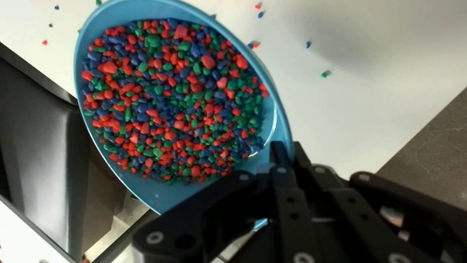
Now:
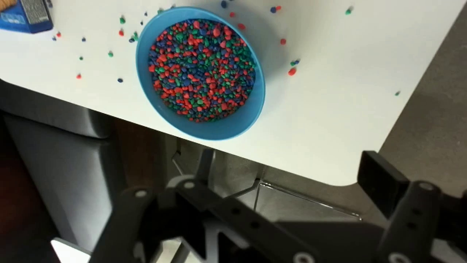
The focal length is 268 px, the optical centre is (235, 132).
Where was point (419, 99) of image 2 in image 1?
[398, 165]
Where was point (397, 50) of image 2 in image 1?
[363, 132]
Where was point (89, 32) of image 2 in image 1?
[64, 1]
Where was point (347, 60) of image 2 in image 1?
[311, 124]
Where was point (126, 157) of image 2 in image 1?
hidden
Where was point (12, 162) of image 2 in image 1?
out of view
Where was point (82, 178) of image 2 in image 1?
[44, 137]
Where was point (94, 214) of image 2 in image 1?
[47, 176]
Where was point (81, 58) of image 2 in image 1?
[50, 24]
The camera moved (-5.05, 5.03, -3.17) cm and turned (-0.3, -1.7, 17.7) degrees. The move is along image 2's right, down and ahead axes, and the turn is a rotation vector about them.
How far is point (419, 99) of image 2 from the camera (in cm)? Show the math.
Same point in image 1: (398, 165)
Lens distortion: small
Corrected for the turn = (398, 165) rotated by (0.3, 1.7, -17.7) degrees = (411, 111)
Disparity in y = 111 − 99 = 12 px
Pixels from centre = 111 − 132 = -21 px
Depth = (focal length × move down − pixels from centre × move ahead) ÷ disparity = (268 × 5.03 − (-21) × (-3.17)) ÷ 12 = (1348.04 − 66.57) ÷ 12 = 1281.47 ÷ 12 = 106.8 cm
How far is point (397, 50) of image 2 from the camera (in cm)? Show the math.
Same point in image 1: (363, 132)
Lens distortion: small
Corrected for the turn = (363, 132) rotated by (0.3, 1.7, -17.7) degrees = (366, 90)
Disparity in y = 90 − 50 = 40 px
Pixels from centre = 90 − 132 = -42 px
Depth = (focal length × move down − pixels from centre × move ahead) ÷ disparity = (268 × 5.03 − (-42) × (-3.17)) ÷ 40 = (1348.04 − 133.14) ÷ 40 = 1214.9 ÷ 40 = 30.4 cm
